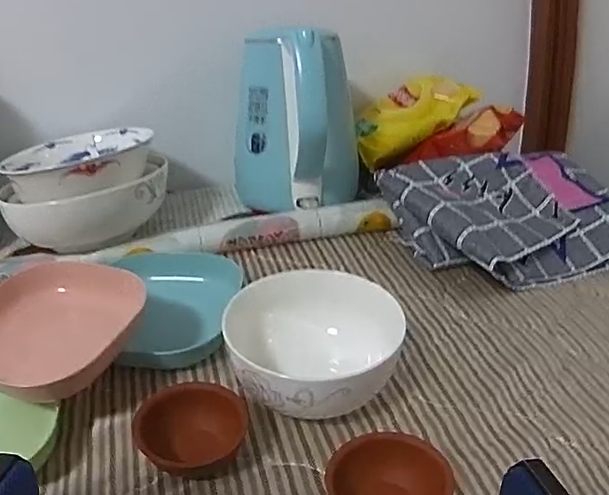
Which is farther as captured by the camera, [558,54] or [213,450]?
[558,54]

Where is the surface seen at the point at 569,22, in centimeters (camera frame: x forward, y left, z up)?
(71.3, -40.4, 34.9)

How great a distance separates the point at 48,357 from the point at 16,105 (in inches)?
15.35

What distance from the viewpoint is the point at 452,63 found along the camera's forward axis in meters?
0.75

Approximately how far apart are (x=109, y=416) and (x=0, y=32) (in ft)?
1.60

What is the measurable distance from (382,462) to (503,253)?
25.8 cm

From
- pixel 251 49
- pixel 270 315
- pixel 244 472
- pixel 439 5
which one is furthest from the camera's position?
pixel 439 5

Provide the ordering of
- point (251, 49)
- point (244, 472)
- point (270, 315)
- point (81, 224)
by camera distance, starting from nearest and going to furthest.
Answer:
1. point (244, 472)
2. point (270, 315)
3. point (81, 224)
4. point (251, 49)

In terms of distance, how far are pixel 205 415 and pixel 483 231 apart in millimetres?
312

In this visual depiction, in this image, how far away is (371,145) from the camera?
2.149ft

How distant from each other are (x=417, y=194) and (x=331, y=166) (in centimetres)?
10.3

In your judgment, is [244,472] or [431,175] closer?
[244,472]

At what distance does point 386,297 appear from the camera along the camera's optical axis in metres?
0.38

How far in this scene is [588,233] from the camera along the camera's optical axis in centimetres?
54.6

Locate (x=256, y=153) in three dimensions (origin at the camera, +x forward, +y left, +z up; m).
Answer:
(0.590, 0.051, 0.103)

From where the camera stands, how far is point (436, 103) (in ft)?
2.16

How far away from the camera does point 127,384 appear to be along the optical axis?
0.39 metres

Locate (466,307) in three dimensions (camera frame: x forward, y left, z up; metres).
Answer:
(0.471, -0.145, -0.051)

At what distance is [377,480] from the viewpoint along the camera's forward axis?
0.973 ft

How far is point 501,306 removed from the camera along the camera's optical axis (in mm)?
471

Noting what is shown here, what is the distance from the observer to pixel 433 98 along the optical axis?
26.10 inches

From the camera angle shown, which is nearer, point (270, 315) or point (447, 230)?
point (270, 315)

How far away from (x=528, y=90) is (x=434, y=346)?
0.57 m
